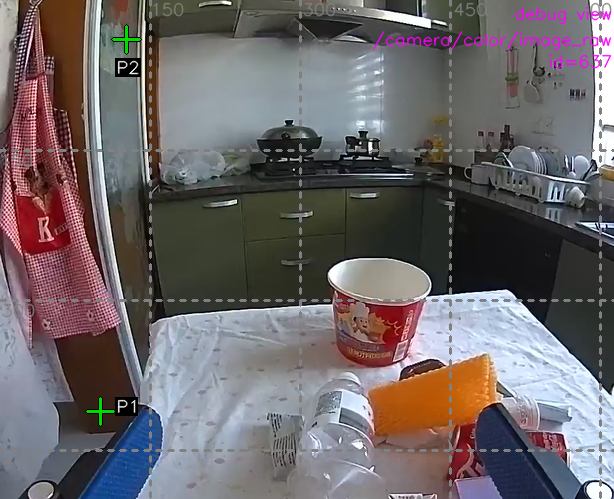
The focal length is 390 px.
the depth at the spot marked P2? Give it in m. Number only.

1.20

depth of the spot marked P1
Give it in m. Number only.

1.14

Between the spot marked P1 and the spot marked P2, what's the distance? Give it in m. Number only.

1.38

